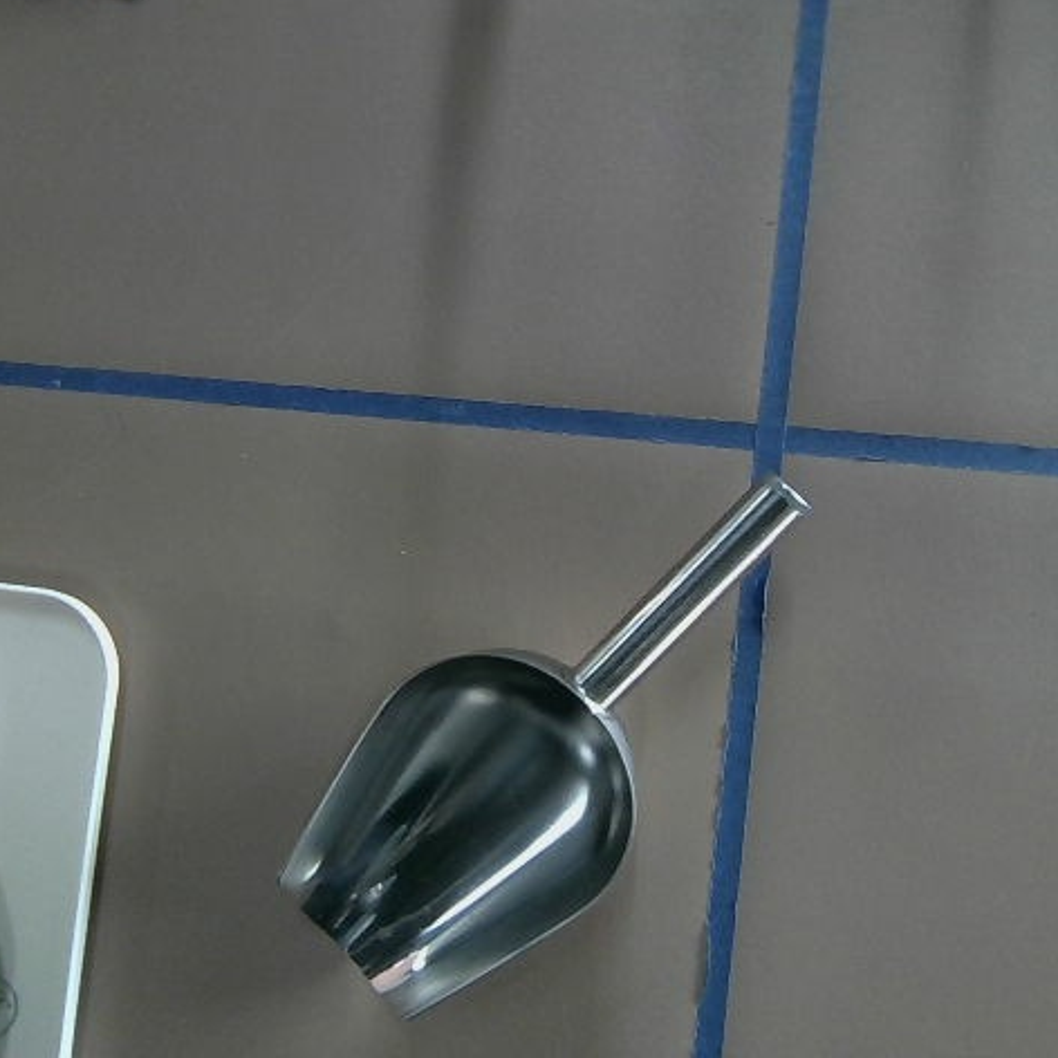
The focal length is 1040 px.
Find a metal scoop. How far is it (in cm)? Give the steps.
Location: (469, 828)
Edge pixels: (342, 947), (795, 494)
Size in pixels = sqrt((795 - 342)**2 + (947 - 494)**2) = 641 px
Actual size ~ 22.9 cm
Distance from the camera = focal length * actual size / size in pixels = 1040 * 22.9 / 641 = 37.2 cm
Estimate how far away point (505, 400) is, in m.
0.40
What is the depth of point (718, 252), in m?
0.39
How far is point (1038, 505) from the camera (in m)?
0.37
